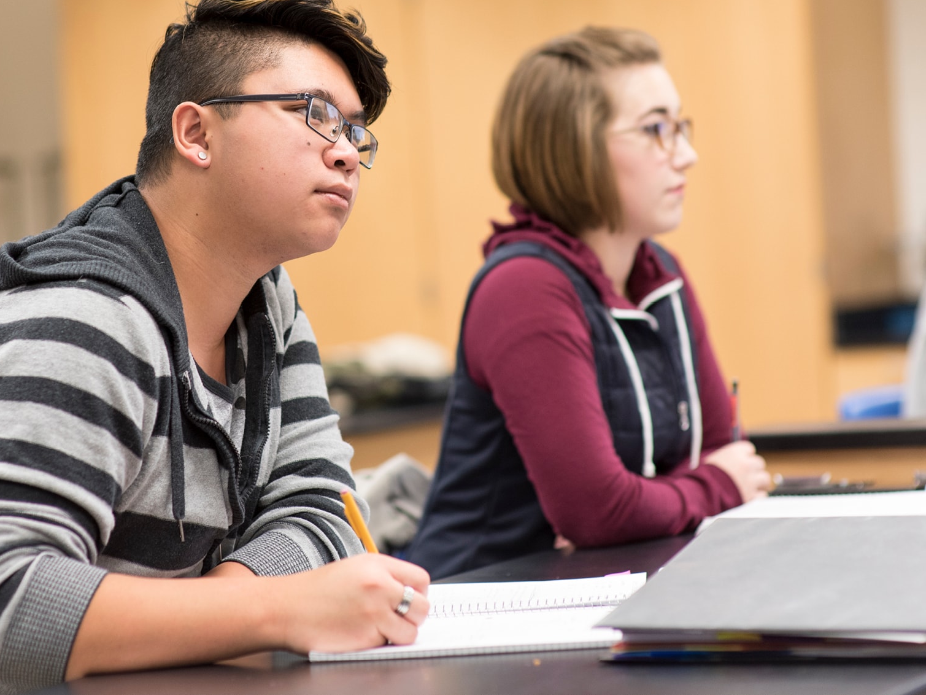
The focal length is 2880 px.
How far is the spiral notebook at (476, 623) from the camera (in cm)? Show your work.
Endpoints: (310, 653), (621, 631)
Physical span ~ 29.2 cm
Span in the image = sqrt((621 - 310)**2 + (653 - 631)**2) = 312 px
Distance from the camera = focal length * physical span / span in the image = 2880 * 29.2 / 312 = 269.5 cm
